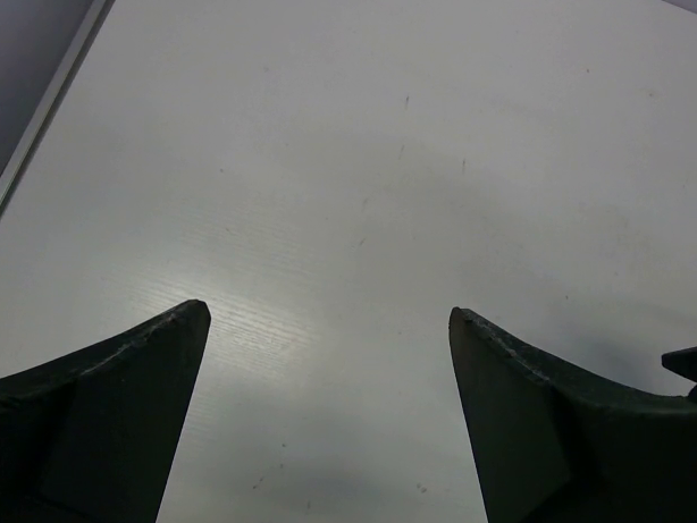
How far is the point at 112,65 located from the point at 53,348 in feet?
0.831

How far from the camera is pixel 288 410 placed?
1.166 feet

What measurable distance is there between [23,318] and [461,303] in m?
0.359

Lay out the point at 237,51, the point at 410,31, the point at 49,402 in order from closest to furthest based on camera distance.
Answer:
the point at 49,402 → the point at 237,51 → the point at 410,31

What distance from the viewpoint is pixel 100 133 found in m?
0.382

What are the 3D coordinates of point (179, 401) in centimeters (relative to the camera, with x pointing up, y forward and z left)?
(-4.1, 12.8, 4.9)

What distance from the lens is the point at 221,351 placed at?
35.7cm

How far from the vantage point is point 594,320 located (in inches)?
16.74

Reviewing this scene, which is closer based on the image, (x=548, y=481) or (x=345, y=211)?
(x=548, y=481)

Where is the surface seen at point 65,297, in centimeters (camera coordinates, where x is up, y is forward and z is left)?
(-2.9, 34.5, 22.3)

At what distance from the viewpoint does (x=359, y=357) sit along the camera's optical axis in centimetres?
37.6

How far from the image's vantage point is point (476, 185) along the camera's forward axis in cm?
43.7

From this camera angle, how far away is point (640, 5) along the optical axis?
0.540 meters

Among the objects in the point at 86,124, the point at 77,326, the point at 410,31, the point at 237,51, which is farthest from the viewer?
the point at 410,31

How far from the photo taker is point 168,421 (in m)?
0.120

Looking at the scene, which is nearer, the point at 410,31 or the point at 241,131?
the point at 241,131

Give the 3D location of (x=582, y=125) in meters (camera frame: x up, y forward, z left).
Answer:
(0.147, 0.480, -0.252)

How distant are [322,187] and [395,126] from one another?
99mm

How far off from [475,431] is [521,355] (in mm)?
33

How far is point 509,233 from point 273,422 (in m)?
0.277

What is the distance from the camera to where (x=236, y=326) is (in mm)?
364

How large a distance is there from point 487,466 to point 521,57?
0.492m

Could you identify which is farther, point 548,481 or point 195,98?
point 195,98
